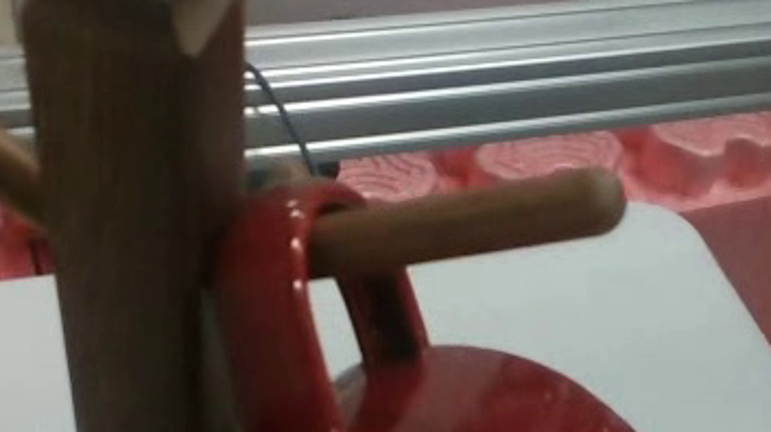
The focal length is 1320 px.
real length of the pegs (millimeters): 45
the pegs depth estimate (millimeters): 176
